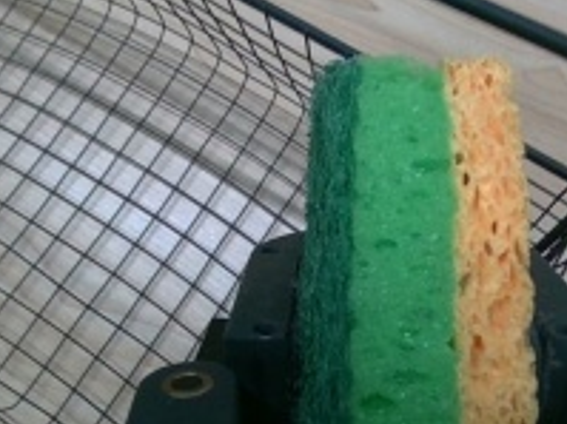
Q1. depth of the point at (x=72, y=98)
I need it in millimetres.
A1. ~252 millimetres

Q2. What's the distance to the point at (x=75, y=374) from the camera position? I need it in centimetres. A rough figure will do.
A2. ~21 centimetres

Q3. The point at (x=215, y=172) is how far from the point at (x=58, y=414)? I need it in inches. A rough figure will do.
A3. ~4 inches

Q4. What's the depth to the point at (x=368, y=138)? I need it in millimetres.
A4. ~75 millimetres

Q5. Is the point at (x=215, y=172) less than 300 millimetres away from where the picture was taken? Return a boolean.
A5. True

